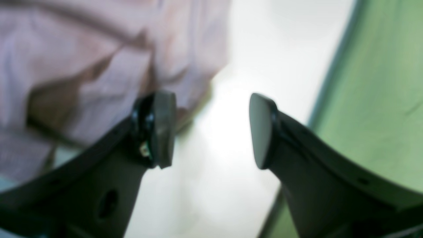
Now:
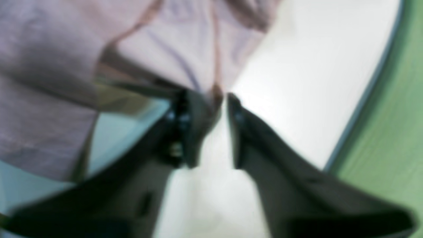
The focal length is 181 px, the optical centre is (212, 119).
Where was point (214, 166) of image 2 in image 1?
[178, 192]
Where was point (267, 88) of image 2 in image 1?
[219, 127]
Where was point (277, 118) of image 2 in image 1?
[229, 149]
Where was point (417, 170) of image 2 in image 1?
hidden
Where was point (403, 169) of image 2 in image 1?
hidden
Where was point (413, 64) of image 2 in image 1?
[342, 98]
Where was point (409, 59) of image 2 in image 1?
[337, 95]
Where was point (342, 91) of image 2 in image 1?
hidden
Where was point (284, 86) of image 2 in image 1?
[233, 124]
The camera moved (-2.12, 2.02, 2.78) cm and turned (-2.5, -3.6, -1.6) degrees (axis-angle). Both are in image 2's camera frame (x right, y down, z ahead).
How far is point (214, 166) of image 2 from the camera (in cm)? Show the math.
Same point in image 1: (178, 192)
Lens distortion: small
With the camera's turn undone = (178, 192) rotated by (2.5, 3.6, 1.6) degrees = (188, 182)
Parallax in x = 188 - 214 = -26 px
Pixels from centre = 188 - 212 = -24 px
Depth = (focal length * move right - pixels from centre * move ahead) / parallax = (181 * (-2.12) - (-24) * 2.78) / (-26) = (-383.72 - (-66.72)) / (-26) = -317 / (-26) = 12.2 cm
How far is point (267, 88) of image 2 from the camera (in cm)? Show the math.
Same point in image 1: (219, 127)
Lens distortion: small
With the camera's turn undone = (219, 127) rotated by (2.5, 3.6, 1.6) degrees = (230, 119)
Parallax in x = 230 - 267 = -37 px
Pixels from centre = 230 - 212 = 18 px
Depth = (focal length * move right - pixels from centre * move ahead) / parallax = (181 * (-2.12) - 18 * 2.78) / (-37) = (-383.72 - 50.04) / (-37) = -433.76 / (-37) = 11.7 cm
